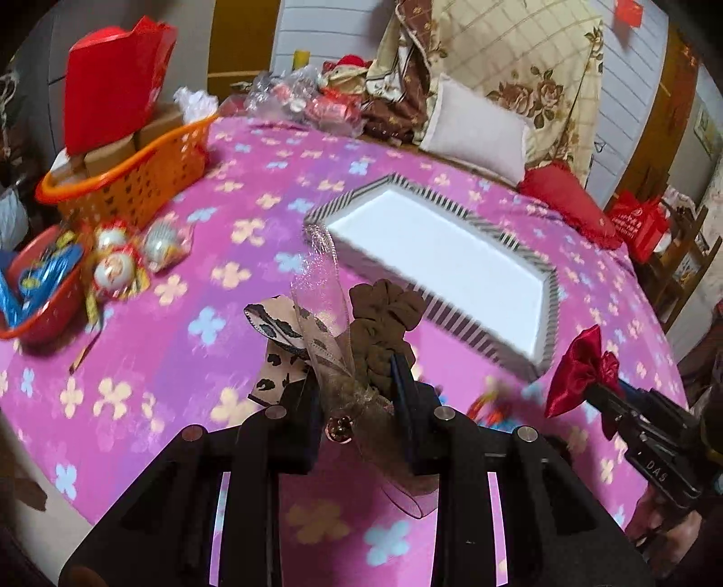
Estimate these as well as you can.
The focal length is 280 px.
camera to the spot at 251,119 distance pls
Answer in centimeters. 64.4 cm
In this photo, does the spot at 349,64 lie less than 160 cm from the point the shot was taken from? yes
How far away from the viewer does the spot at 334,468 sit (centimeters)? 18.4 cm
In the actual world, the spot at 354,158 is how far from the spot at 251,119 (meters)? 0.362 m
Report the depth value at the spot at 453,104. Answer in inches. 31.9 in
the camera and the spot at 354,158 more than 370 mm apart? yes
